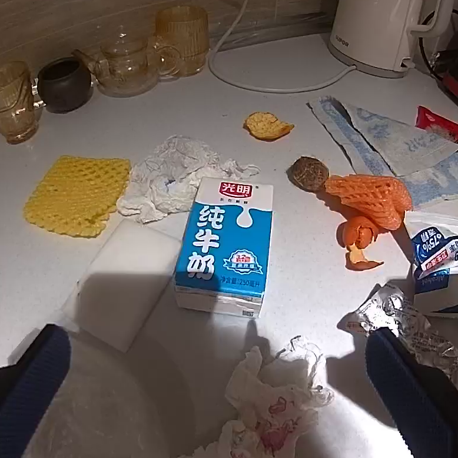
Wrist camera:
Input: If the crumpled stained tissue seen at [258, 425] and the small teapot seen at [129, 60] swapped places, which way would the crumpled stained tissue seen at [258, 425] have to move across the image, left or right?
Output: left
Input: If the small teapot seen at [129, 60] were packed so it is in the same image column as the crumpled stained tissue seen at [258, 425], would that mean pushing it right?
Output: yes
